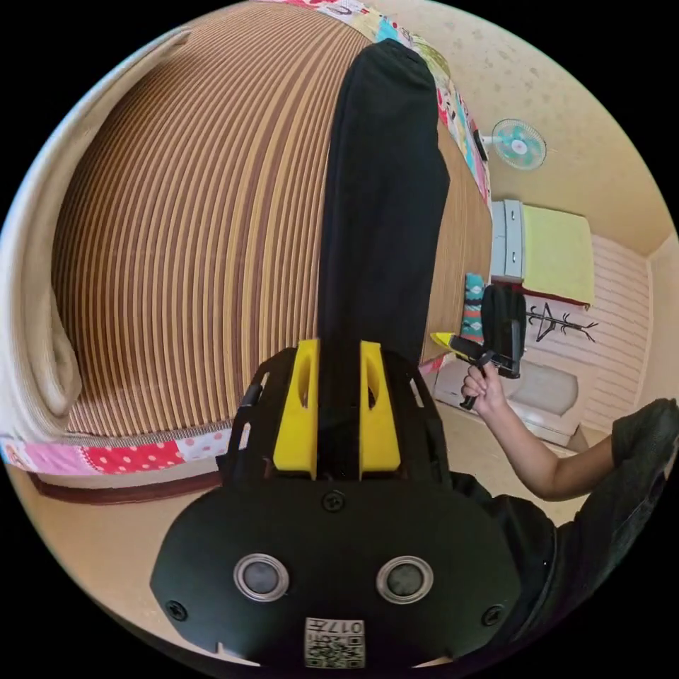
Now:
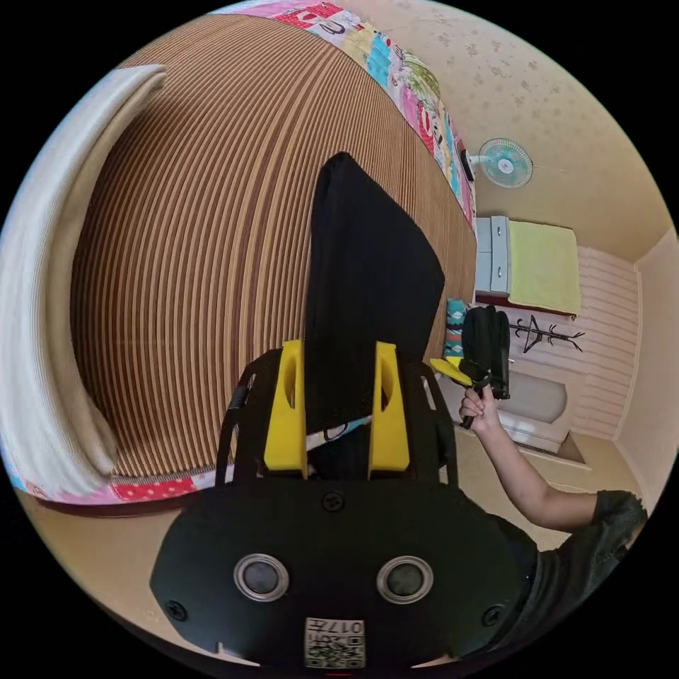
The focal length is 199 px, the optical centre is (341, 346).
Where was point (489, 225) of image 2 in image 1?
[503, 209]
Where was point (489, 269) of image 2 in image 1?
[503, 254]
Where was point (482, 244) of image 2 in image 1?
[497, 227]
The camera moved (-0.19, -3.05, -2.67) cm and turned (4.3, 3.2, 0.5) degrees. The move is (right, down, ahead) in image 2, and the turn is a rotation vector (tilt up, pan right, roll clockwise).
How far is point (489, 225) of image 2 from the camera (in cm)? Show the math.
In image 1: (503, 209)
Lens distortion: too large to triangulate
Estimated depth: about 161.3 cm
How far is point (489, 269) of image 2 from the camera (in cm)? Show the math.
In image 1: (503, 254)
Lens distortion: too large to triangulate
Estimated depth: about 173.5 cm
